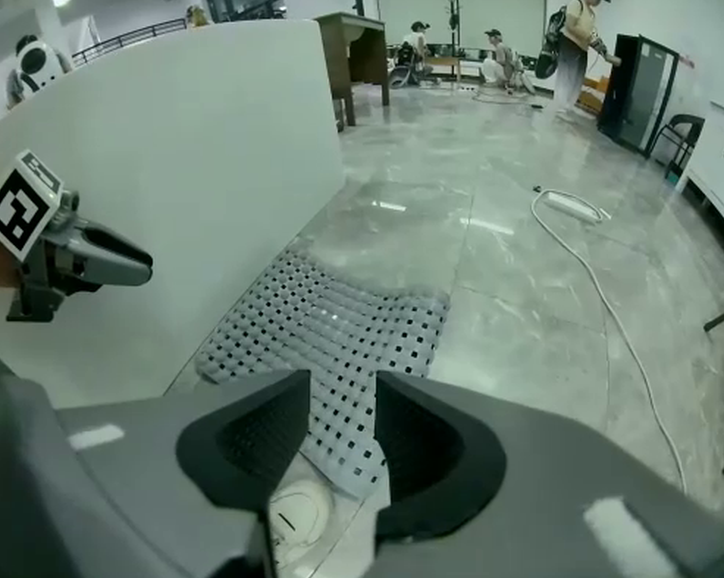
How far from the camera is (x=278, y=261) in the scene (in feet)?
1.648

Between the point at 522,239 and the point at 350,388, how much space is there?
58.2 centimetres

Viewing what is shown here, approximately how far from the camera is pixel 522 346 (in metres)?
0.384

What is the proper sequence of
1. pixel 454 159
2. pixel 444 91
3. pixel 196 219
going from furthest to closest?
pixel 444 91 → pixel 454 159 → pixel 196 219

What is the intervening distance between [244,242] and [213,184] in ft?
0.526

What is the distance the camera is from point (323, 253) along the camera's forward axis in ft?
1.901

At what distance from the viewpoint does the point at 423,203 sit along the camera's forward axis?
0.667 m

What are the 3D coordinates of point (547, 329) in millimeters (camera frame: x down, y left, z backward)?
(95, -388, -393)

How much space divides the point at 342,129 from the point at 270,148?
42.82 inches

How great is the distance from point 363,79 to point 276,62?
1773 millimetres

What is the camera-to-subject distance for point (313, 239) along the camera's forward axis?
2.013ft

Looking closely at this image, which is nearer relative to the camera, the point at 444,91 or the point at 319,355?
the point at 319,355

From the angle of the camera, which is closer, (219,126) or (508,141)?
(219,126)

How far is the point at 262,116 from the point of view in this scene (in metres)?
0.369

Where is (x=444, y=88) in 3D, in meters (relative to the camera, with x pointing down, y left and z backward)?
(-2.717, -1.198, -2.225)

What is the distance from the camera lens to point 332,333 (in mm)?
439

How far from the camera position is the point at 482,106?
1513 mm

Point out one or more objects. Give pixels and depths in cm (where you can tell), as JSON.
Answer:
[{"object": "white cable", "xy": [588, 267]}, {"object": "mat", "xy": [325, 319], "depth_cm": 46.1}]
